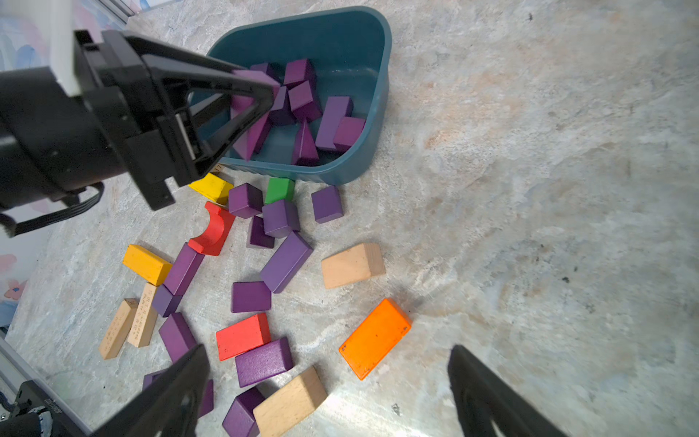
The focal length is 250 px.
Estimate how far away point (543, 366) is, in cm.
19.2
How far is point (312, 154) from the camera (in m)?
0.283
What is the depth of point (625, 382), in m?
0.175
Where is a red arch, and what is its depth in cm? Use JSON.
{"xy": [213, 229], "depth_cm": 32.7}
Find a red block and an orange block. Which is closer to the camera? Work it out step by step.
Red block: at (242, 337), depth ≈ 27.5 cm
Orange block: at (374, 339), depth ≈ 21.4 cm
Comparison: 21.4 < 27.5
Closer: orange block
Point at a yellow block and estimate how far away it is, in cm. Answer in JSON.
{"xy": [211, 188], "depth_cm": 33.7}
